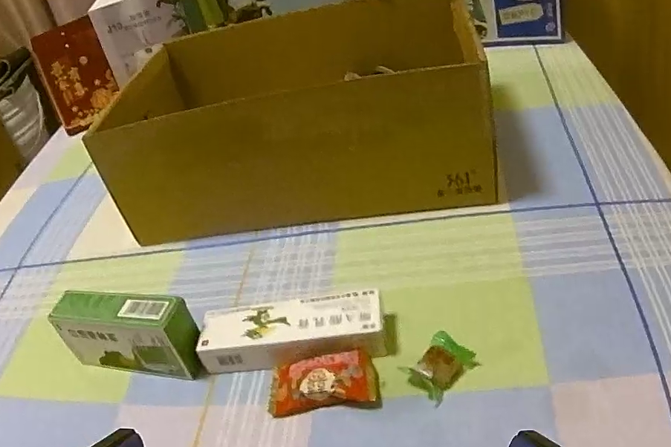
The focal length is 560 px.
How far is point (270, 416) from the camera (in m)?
0.35
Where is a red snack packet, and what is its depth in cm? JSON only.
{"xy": [329, 379], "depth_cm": 34.5}
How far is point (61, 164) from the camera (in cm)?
71.7
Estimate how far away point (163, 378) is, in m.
0.40
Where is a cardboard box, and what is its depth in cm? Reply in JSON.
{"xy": [243, 128], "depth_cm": 41.7}
